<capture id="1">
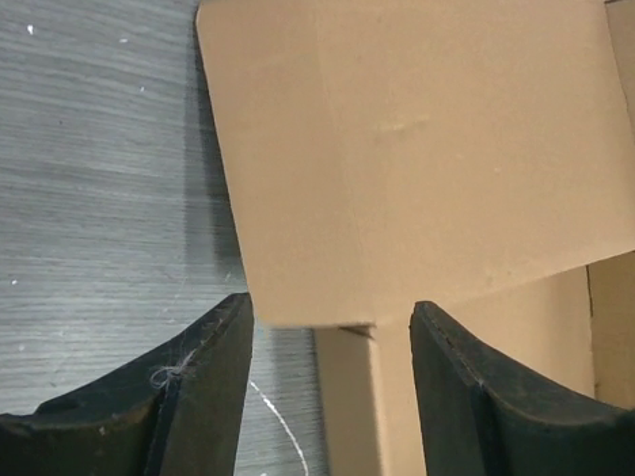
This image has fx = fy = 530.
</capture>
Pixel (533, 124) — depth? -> 33 centimeters
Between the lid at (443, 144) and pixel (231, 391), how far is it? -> 21 centimeters
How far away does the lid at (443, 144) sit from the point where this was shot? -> 29 centimeters
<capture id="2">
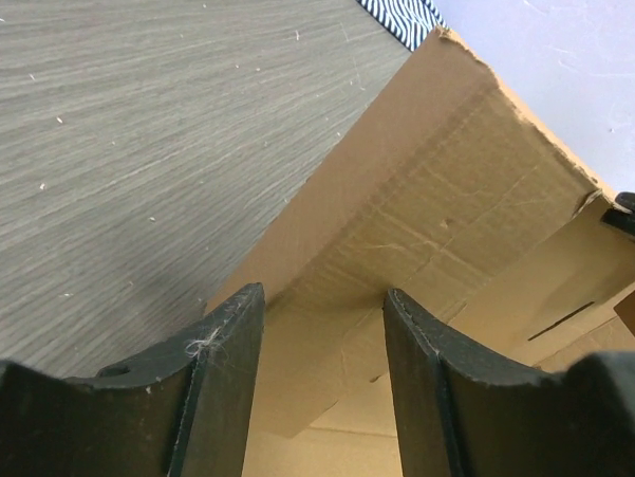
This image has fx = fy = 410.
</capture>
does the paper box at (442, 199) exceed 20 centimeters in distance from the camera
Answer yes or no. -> no
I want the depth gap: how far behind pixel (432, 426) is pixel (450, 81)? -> 4 centimeters
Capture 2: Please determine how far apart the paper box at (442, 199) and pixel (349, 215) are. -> 3 centimeters
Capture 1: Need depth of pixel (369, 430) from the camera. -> 28 centimeters
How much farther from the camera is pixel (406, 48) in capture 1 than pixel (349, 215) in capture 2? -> 16 centimeters
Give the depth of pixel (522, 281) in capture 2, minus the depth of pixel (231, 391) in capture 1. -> 11 centimeters
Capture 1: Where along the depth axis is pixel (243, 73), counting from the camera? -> 26 centimeters
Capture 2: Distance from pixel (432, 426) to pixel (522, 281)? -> 17 centimeters
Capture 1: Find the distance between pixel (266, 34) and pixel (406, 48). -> 8 centimeters
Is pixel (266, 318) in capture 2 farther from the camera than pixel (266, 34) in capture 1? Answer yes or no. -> no
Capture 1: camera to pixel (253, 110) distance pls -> 26 centimeters
